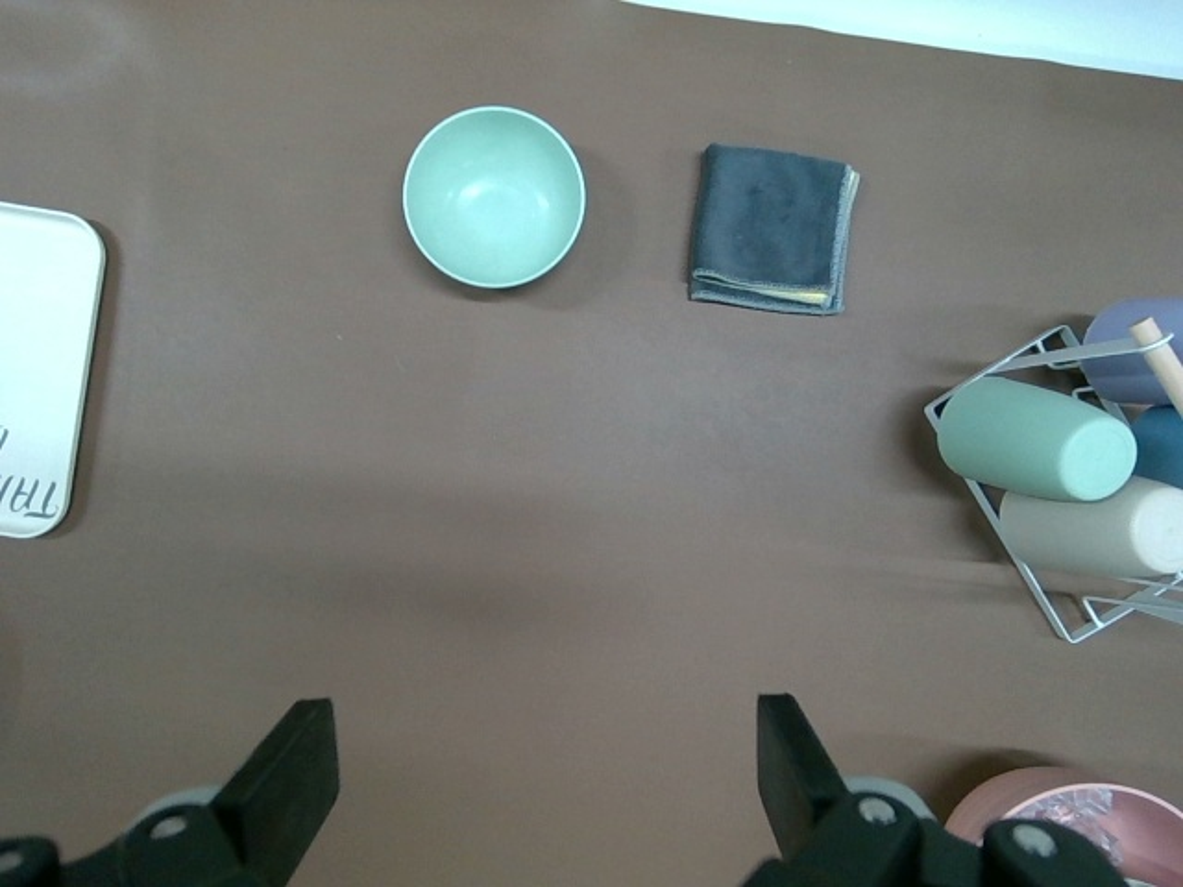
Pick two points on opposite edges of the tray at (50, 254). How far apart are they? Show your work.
True size ≈ 25.6 cm
Edge pixels: (52, 211), (52, 527)
Size in the image = 527 − 211 = 316 px
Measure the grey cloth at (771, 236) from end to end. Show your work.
True size ≈ 12.5 cm
Edge pixels: (763, 310), (782, 152)
Size in the image = √((782 − 763)² + (310 − 152)²) = 159 px
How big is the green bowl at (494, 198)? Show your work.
True size ≈ 13.4 cm
Edge pixels: (429, 132), (557, 260)
Size in the image = √((557 − 429)² + (260 − 132)²) = 181 px
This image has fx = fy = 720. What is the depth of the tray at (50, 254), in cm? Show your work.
Distance from the camera = focal length × true size / size in the image = 720 × 25.6 / 316 = 58.3 cm
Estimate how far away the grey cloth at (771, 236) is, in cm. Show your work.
Distance from the camera = focal length × true size / size in the image = 720 × 12.5 / 159 = 56.6 cm
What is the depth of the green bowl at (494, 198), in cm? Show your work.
Distance from the camera = focal length × true size / size in the image = 720 × 13.4 / 181 = 53.3 cm
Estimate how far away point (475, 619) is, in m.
0.58
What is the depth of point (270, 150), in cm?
58.1
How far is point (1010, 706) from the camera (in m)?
0.58
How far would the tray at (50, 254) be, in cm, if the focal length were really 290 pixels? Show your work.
Distance from the camera = focal length × true size / size in the image = 290 × 25.6 / 316 = 23.5 cm
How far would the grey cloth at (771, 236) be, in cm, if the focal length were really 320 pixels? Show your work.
Distance from the camera = focal length × true size / size in the image = 320 × 12.5 / 159 = 25.2 cm
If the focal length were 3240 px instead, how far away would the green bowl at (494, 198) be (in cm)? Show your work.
Distance from the camera = focal length × true size / size in the image = 3240 × 13.4 / 181 = 239.9 cm
